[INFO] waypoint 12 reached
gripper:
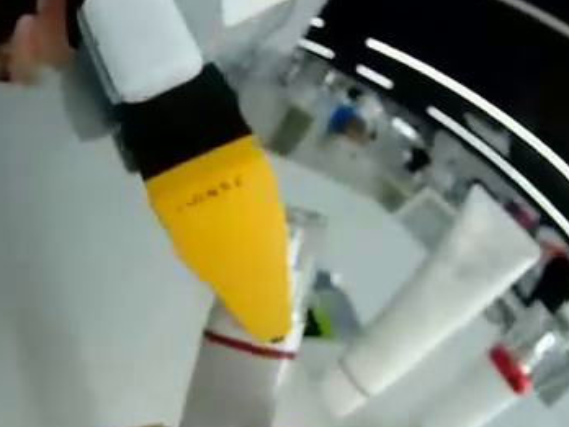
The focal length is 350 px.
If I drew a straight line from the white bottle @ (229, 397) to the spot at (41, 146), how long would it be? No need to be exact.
0.35 m.
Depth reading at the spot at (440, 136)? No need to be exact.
4.17 m.
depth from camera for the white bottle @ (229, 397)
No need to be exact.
0.08 m.
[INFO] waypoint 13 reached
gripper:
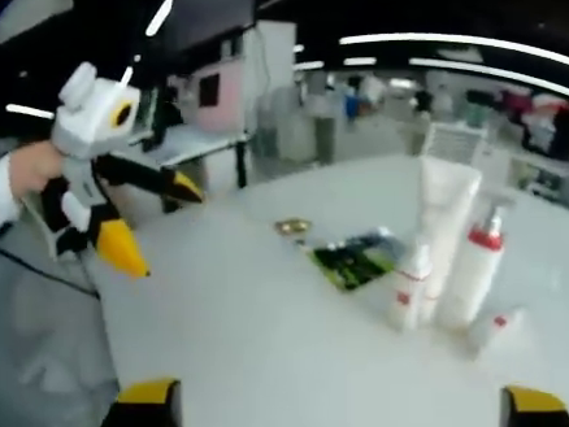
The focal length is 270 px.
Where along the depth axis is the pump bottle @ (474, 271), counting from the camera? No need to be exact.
0.22 m.
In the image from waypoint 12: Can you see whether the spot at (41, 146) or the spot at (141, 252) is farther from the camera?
The spot at (41, 146).
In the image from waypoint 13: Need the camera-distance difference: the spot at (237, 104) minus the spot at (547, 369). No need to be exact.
0.60 m.
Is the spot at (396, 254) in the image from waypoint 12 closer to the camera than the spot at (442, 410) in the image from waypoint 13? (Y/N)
N.
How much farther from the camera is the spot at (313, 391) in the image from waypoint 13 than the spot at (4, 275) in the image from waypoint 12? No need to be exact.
0.06 m.
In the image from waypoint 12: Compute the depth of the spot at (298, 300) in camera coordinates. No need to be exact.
0.09 m.
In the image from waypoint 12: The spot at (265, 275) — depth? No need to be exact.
0.08 m.
